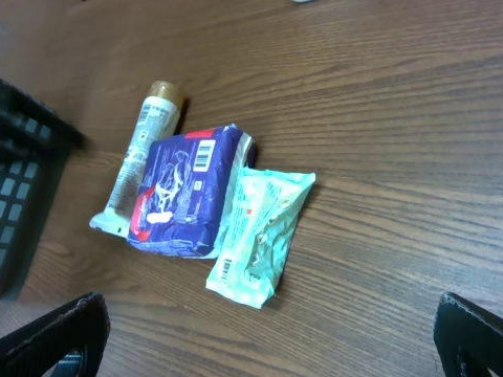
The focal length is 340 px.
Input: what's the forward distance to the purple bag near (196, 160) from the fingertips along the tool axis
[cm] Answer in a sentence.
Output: The forward distance from the fingertips along the gripper's pointing direction to the purple bag is 24.2 cm.
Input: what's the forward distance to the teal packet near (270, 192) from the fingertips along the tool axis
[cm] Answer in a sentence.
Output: The forward distance from the fingertips along the gripper's pointing direction to the teal packet is 20.8 cm.
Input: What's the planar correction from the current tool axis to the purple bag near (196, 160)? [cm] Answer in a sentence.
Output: The in-plane displacement from the gripper axis to the purple bag near (196, 160) amounts to 7.3 cm to the left and 4.4 cm down.
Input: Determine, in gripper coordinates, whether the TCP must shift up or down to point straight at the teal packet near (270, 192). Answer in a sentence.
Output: To aim directly at the teal packet near (270, 192), the end effector must shift, in its own frame, down.
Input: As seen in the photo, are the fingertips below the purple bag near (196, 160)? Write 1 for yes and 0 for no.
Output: 1.
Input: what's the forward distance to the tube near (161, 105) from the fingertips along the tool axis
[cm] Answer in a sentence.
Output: The forward distance from the fingertips along the gripper's pointing direction to the tube is 34.3 cm.
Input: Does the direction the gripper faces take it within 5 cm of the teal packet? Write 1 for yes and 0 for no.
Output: 0
